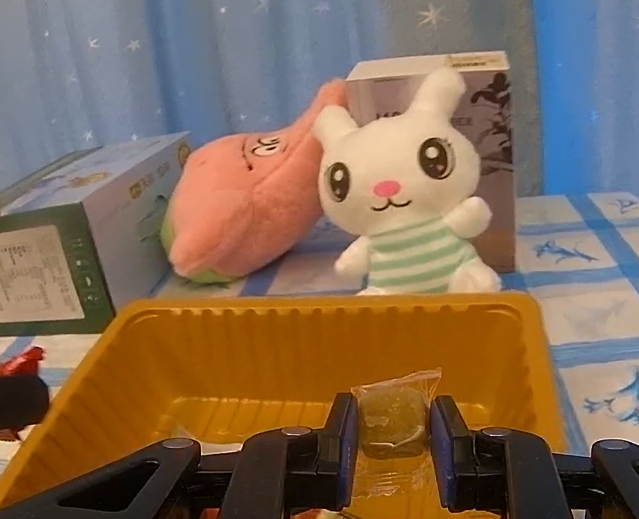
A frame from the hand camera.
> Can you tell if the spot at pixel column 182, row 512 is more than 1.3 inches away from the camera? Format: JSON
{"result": true}
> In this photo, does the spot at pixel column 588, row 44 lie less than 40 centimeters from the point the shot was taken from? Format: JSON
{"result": false}
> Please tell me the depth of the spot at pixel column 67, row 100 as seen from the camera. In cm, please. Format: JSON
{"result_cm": 85.6}
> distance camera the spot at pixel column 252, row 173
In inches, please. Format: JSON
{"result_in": 19.9}
